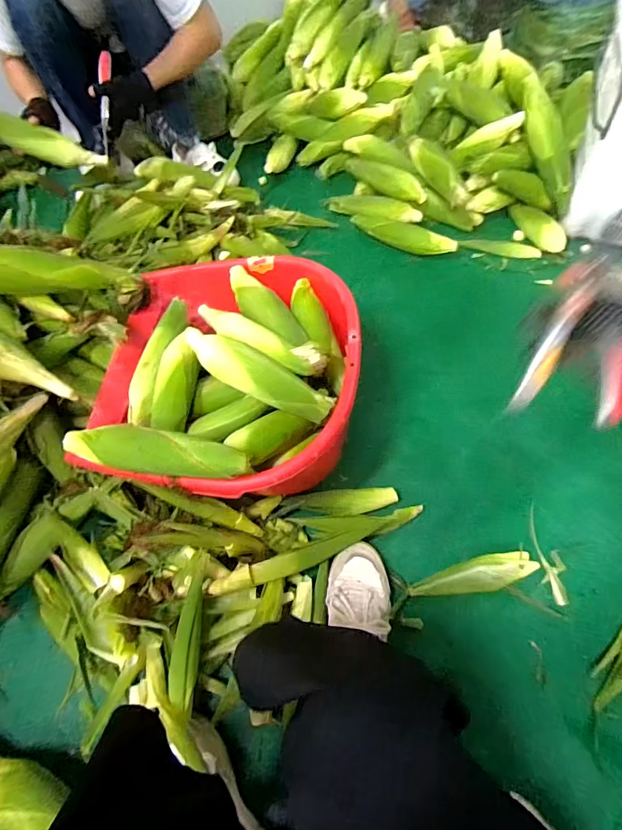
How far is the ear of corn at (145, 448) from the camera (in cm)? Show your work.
Endpoints: (65, 435), (250, 469)
True span ≈ 27.4 cm
Span in the image = √((250 − 65)² + (469 − 435)²) = 188 px
Focal length ≈ 400 px
Depth = focal length × true span / span in the image = 400 × 27.4 / 188 = 58.3 cm
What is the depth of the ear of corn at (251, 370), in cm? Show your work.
Endpoints: (186, 337), (328, 415)
True span ≈ 25.7 cm
Span in the image = √((328 − 186)² + (415 − 337)²) = 162 px
Depth = focal length × true span / span in the image = 400 × 25.7 / 162 = 63.5 cm
